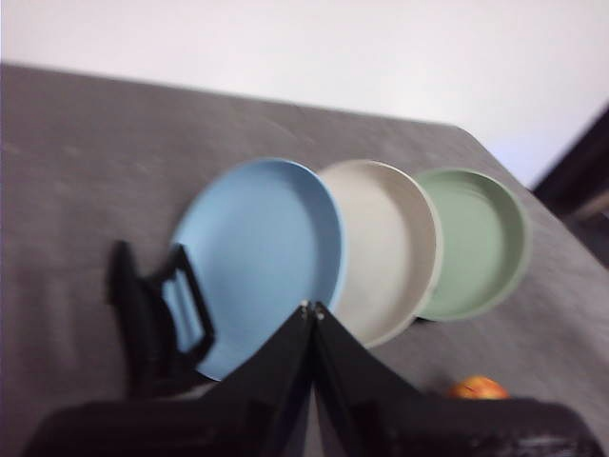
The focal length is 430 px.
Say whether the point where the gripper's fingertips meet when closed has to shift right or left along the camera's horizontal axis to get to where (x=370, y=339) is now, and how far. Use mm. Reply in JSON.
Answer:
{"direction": "right", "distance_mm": 55}

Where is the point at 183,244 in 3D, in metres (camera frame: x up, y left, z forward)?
(-0.015, 0.124, 0.419)

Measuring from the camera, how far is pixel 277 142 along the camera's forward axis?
0.736 metres

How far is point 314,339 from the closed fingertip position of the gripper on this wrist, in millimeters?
22

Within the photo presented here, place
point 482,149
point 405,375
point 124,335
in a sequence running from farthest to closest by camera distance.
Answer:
point 482,149 > point 405,375 > point 124,335

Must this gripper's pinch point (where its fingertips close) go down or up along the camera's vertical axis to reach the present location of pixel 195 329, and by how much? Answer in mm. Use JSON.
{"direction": "down", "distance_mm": 65}

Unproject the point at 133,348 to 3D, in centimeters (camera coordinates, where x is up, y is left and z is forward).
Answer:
(-9.6, 14.2, 34.6)

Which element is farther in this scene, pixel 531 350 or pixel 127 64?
pixel 127 64

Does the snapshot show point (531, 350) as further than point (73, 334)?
Yes

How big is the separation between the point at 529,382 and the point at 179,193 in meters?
0.517

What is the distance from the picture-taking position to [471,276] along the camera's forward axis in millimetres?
527

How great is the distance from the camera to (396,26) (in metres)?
0.830

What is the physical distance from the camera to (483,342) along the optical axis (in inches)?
23.24

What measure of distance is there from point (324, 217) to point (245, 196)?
9.5cm

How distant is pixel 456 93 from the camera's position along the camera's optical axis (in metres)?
1.054

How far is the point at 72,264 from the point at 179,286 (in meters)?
0.106

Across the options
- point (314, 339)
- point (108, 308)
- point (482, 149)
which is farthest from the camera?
point (482, 149)

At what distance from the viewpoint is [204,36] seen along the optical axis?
27.47 inches

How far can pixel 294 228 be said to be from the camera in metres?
0.384

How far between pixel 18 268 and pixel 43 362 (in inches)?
3.95

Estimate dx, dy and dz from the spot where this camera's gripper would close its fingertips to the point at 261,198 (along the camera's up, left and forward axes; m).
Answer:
(0.056, 0.048, 0.276)

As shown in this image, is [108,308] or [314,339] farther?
[108,308]

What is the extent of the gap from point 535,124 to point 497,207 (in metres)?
0.926

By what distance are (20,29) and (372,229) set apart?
54.9 centimetres

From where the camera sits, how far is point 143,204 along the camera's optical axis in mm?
515

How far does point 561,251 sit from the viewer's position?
0.874 metres

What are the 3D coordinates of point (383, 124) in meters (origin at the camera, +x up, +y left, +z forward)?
(0.236, -0.163, 0.973)
